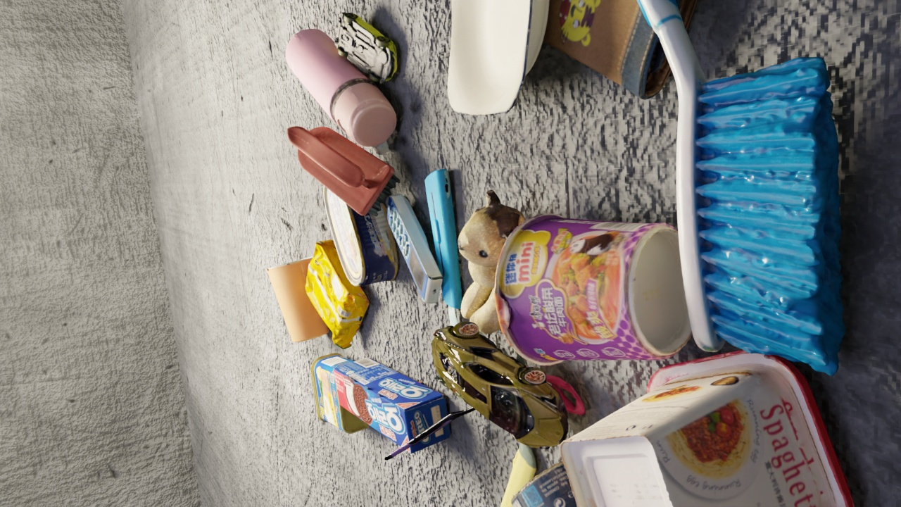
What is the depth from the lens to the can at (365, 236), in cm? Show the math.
Opposite edges: (329, 189), (361, 285)
True span across the line of sight: about 12.6 cm
Span in pixels = sqrt((361 - 329)^2 + (285 - 189)^2) = 101 px
Focal length: about 650 px
Depth = focal length * true span / span in pixels = 650 * 12.6 / 101 = 81.1 cm
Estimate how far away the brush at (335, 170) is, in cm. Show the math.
Opposite edges: (294, 126), (381, 198)
True span across the line of sight: about 12.9 cm
Span in pixels = sqrt((381 - 294)^2 + (198 - 126)^2) = 113 px
Depth = focal length * true span / span in pixels = 650 * 12.9 / 113 = 74.2 cm
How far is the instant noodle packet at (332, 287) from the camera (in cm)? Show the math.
Opposite edges: (315, 246), (359, 327)
True span across the line of sight: about 13.0 cm
Span in pixels = sqrt((359 - 315)^2 + (327 - 246)^2) = 92 px
Depth = focal length * true span / span in pixels = 650 * 13.0 / 92 = 91.8 cm
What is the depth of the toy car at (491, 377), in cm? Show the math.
Opposite edges: (433, 333), (567, 432)
True span across the line of sight: about 14.6 cm
Span in pixels = sqrt((567 - 433)^2 + (432 - 333)^2) = 167 px
Depth = focal length * true span / span in pixels = 650 * 14.6 / 167 = 56.8 cm
